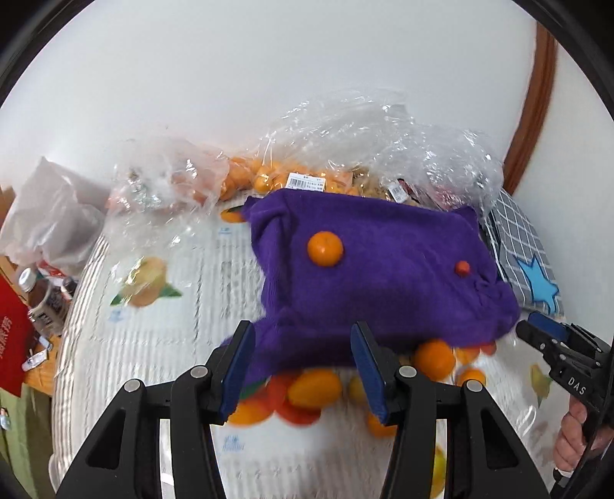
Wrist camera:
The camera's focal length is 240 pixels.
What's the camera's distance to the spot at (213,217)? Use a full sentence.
From the lens, the spot at (213,217) is about 30.2 cm away.

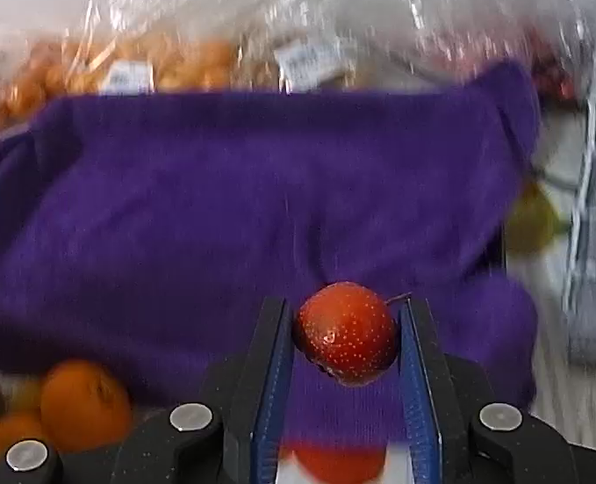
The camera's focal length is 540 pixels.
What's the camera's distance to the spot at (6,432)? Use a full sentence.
From the lens, the spot at (6,432) is about 21.0 cm away.

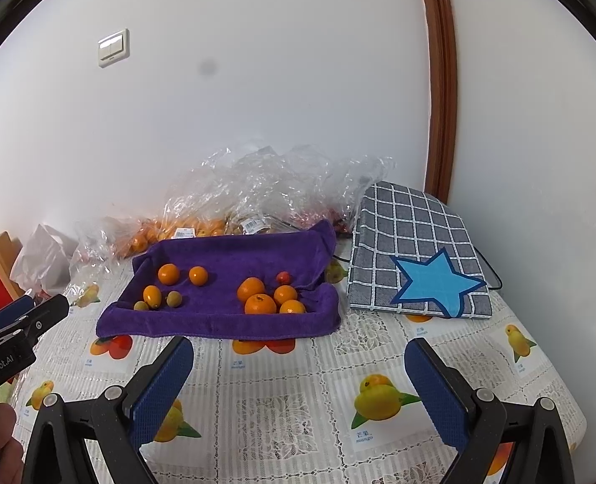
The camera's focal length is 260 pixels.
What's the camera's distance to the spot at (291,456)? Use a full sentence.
From the lens, the spot at (291,456) is about 18.3 cm away.

